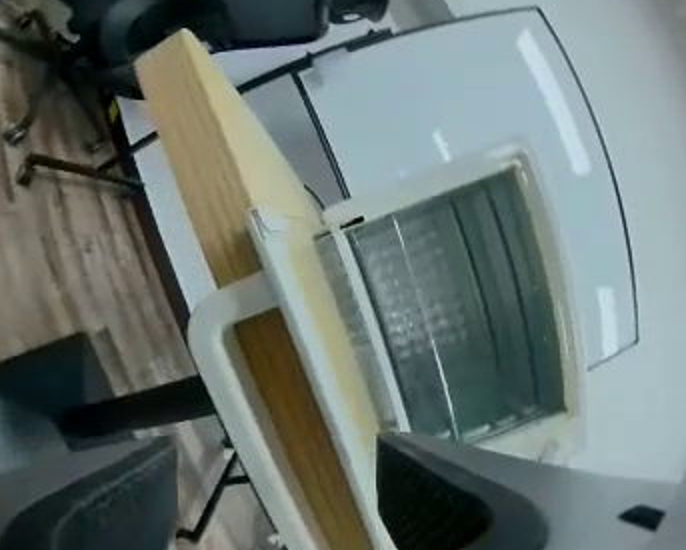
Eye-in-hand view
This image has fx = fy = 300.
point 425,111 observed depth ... 79.9 cm.
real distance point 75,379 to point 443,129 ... 116.4 cm.
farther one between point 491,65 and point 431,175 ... Point 491,65.
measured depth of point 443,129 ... 80.6 cm.
